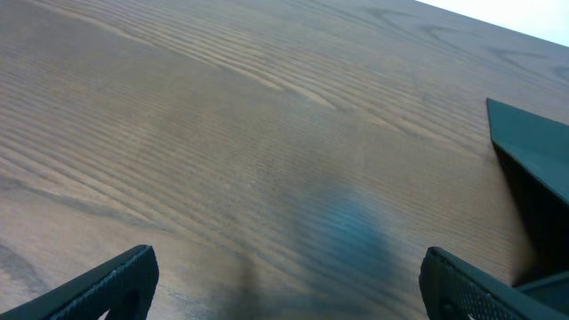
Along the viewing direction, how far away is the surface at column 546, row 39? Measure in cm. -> It's roughly 50.0 cm from the lens.
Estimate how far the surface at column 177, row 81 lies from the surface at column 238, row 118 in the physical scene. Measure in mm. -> 81 mm or so.
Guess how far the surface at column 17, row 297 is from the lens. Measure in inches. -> Close to 6.8 in.
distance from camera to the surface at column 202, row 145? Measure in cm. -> I'd say 25.7 cm.
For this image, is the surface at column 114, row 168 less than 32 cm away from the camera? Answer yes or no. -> yes
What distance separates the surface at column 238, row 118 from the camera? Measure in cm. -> 28.2 cm or so.
